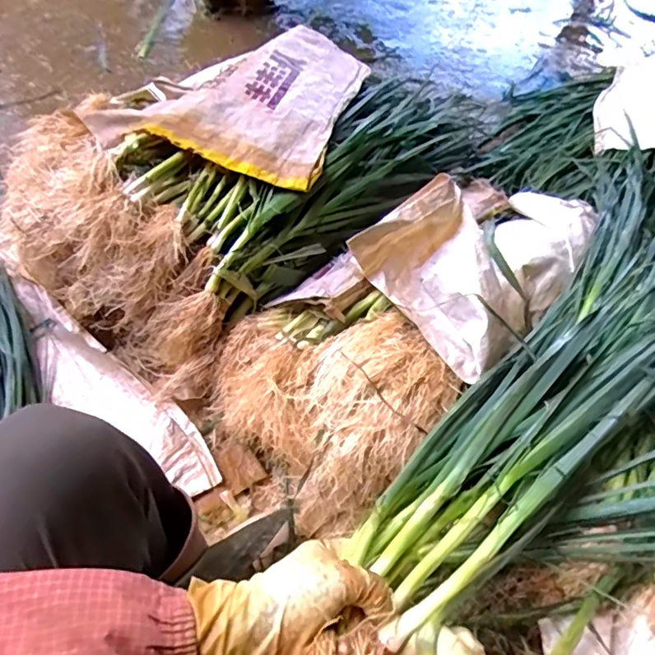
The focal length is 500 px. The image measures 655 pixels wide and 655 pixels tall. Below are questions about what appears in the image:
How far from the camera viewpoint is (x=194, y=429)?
0.755 metres

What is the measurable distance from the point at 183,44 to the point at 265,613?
1594 mm

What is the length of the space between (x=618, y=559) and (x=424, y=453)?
7.66 inches

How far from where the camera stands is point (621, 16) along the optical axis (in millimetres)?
1856

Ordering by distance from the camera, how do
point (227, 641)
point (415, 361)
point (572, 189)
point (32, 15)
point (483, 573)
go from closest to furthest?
point (227, 641), point (483, 573), point (415, 361), point (572, 189), point (32, 15)

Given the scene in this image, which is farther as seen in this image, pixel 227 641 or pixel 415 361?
pixel 415 361

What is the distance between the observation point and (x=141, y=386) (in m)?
0.769

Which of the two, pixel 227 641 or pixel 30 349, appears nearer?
pixel 227 641

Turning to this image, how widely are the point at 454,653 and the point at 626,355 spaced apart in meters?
0.423

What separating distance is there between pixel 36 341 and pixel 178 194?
34.1cm

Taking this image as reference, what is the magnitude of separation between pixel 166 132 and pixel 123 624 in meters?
0.671

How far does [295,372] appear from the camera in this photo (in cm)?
66.8

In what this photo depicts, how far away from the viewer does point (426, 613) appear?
34.8 centimetres

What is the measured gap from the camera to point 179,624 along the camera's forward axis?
295 millimetres

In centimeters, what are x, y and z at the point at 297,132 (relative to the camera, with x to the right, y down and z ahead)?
(-4.9, -31.7, 81.6)

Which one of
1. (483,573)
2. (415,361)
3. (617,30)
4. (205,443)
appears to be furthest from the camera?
(617,30)

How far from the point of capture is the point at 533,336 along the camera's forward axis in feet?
2.113

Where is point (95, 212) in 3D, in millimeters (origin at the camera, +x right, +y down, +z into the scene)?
(-305, -151, 661)

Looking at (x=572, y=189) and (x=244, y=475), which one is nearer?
(x=244, y=475)

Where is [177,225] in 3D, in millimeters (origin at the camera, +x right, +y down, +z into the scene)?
(-207, -140, 693)

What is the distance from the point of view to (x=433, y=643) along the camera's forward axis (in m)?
0.331

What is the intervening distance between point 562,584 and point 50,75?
5.352 feet

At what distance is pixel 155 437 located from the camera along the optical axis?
73.7cm
